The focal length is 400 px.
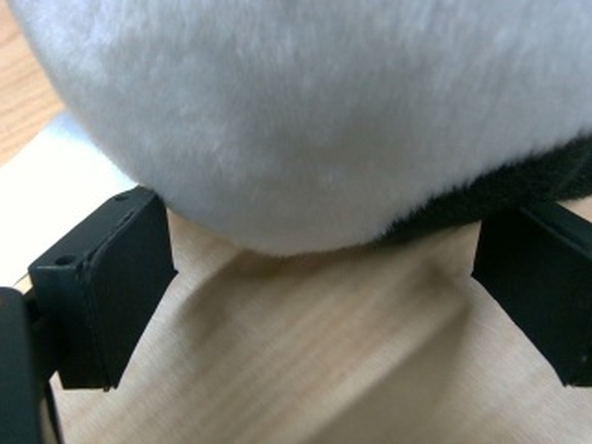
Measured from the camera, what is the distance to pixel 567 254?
0.228ft

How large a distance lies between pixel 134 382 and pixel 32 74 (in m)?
0.12

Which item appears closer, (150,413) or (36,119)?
(150,413)

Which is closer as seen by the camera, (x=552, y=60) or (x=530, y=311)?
(x=552, y=60)

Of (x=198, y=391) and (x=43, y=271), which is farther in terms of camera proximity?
(x=198, y=391)

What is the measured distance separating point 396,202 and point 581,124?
3.1 centimetres

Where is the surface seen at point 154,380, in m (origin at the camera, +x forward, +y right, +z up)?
(0.099, -0.035, -0.039)

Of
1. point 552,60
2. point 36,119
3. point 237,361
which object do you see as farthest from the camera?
point 36,119

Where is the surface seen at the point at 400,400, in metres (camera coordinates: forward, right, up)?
(0.095, 0.025, -0.043)

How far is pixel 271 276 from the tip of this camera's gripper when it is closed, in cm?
2.3

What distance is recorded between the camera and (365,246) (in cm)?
11.4

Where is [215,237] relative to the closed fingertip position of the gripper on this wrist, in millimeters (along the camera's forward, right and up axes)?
(9, -29, -9)

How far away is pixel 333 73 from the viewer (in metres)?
0.06

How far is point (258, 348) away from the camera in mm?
102

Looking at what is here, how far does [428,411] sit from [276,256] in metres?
0.05

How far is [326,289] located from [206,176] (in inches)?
1.89

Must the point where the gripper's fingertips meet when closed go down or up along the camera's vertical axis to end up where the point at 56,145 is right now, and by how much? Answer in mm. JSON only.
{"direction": "up", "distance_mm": 21}

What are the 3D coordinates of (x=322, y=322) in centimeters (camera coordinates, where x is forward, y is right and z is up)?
(10.4, 0.7, -2.6)

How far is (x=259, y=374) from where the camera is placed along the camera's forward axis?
9.9cm

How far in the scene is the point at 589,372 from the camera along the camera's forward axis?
0.225 feet

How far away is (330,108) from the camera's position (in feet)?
0.19

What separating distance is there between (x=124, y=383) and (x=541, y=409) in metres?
0.10

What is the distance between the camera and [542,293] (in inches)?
2.99

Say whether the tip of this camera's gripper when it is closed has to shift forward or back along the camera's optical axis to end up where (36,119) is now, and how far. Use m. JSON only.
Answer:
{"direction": "forward", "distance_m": 0.031}

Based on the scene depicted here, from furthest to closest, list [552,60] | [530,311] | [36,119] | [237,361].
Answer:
[36,119] > [237,361] > [530,311] > [552,60]

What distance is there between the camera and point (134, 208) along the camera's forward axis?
8.1 centimetres
